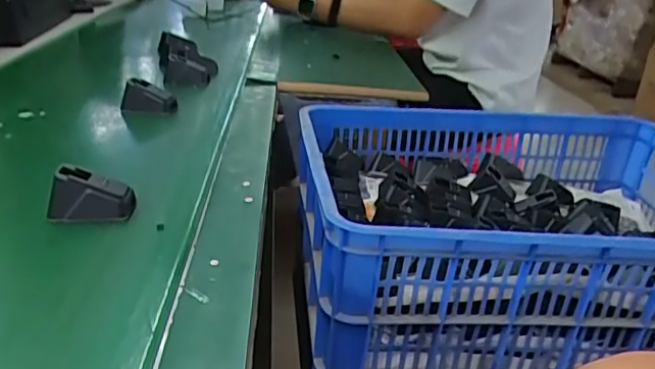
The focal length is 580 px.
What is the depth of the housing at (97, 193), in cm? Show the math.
Endpoints: (49, 199), (135, 199)
True size ≈ 7.6 cm
Size in pixels = 135 - 49 = 86 px
Depth = focal length × true size / size in pixels = 580 × 7.6 / 86 = 51.3 cm
